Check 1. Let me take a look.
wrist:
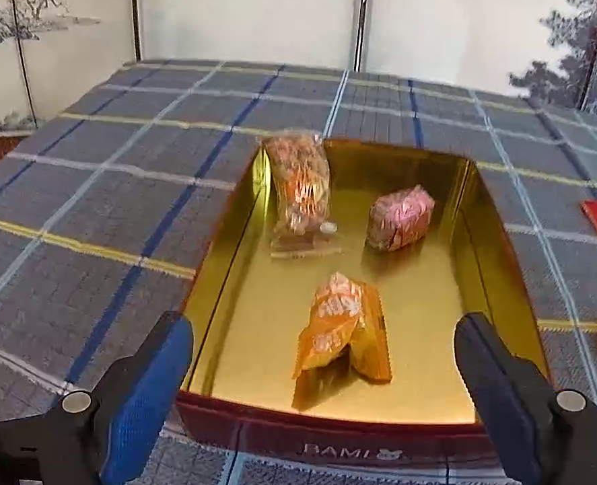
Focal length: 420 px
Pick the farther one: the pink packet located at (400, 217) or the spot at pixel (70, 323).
the pink packet located at (400, 217)

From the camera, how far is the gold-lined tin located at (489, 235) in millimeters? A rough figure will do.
269 mm

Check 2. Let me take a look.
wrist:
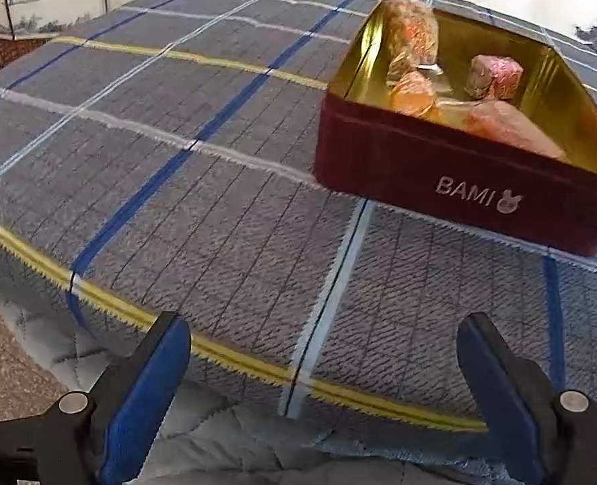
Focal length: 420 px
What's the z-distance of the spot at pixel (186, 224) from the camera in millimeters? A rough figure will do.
190 mm

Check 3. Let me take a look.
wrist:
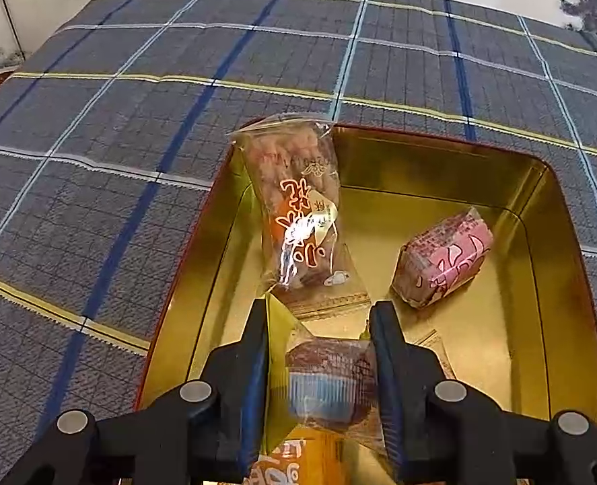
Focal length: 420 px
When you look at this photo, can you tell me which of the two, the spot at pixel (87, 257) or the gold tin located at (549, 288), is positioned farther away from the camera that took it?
the spot at pixel (87, 257)

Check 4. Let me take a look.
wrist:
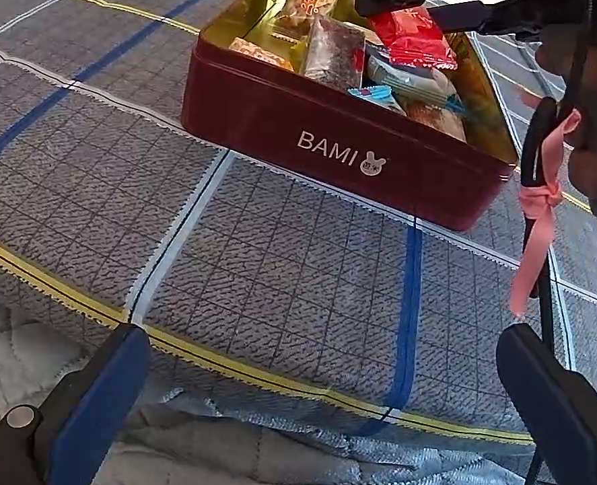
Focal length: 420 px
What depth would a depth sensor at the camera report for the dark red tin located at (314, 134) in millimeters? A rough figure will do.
192 mm

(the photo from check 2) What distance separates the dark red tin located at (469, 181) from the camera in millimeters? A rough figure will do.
187 mm

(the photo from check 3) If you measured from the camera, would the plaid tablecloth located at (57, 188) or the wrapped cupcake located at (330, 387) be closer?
the wrapped cupcake

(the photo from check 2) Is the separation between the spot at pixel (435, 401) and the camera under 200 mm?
yep

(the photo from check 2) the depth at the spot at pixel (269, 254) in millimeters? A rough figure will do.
183 mm

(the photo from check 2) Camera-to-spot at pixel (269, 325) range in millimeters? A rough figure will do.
157 mm

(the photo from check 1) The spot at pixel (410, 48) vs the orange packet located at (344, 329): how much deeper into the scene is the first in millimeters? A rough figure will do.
530 mm

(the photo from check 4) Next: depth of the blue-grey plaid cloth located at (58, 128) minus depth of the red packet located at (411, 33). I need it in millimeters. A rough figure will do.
-33 mm

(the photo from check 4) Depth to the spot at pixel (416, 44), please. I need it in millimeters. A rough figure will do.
214 mm

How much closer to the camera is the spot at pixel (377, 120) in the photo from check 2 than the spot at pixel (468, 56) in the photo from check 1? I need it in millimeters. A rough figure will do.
537 mm

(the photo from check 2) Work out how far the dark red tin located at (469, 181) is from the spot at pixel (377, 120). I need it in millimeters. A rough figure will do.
54 mm

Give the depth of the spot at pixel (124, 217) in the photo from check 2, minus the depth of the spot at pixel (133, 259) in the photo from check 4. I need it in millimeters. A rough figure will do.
37 mm

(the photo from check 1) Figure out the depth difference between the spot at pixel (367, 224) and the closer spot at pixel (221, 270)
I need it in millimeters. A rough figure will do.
71 mm

